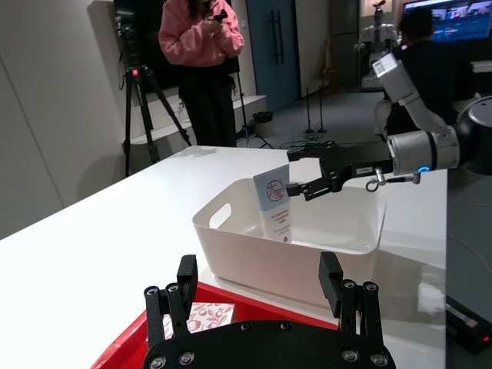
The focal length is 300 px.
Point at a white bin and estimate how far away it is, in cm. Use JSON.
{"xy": [342, 223], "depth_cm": 59.5}
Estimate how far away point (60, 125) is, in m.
2.166
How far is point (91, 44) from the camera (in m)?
2.264
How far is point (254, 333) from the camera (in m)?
0.133
